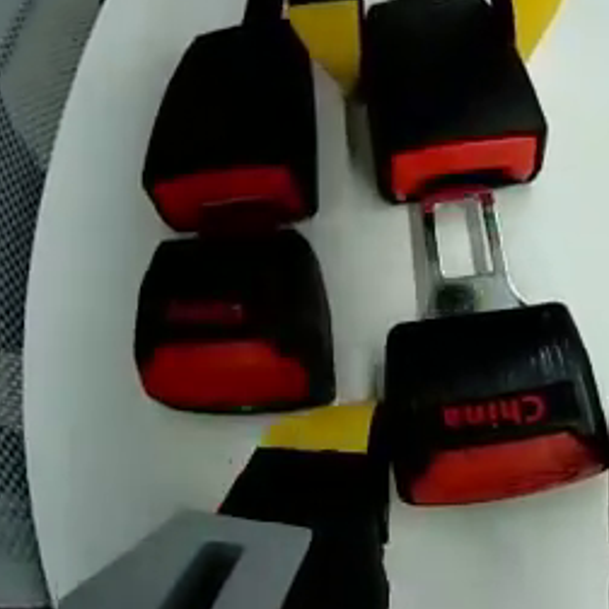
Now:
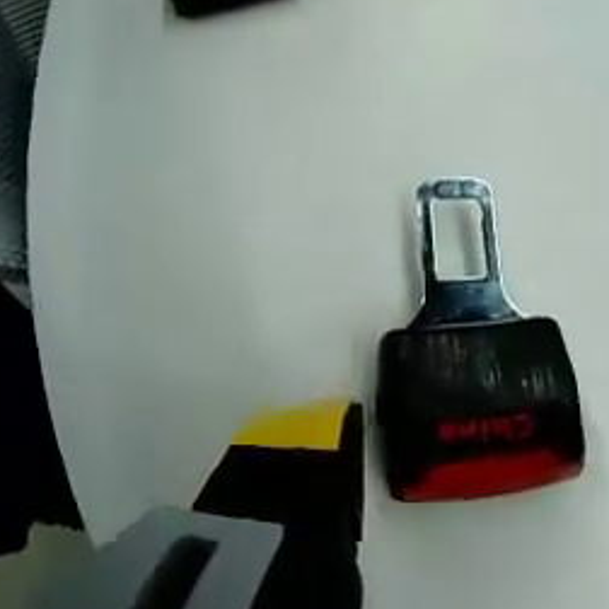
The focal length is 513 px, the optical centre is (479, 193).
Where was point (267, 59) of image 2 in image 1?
hidden
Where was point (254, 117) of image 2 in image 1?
hidden
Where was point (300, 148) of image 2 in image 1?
out of view
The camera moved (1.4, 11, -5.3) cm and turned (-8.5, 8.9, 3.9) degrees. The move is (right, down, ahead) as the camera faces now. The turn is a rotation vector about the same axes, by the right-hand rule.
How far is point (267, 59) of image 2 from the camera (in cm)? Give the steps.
Match in image 1: hidden, so can't triangulate
Estimated depth ~ 17.0 cm
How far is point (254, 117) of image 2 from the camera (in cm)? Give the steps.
Match in image 1: hidden, so can't triangulate
Estimated depth ~ 16.1 cm
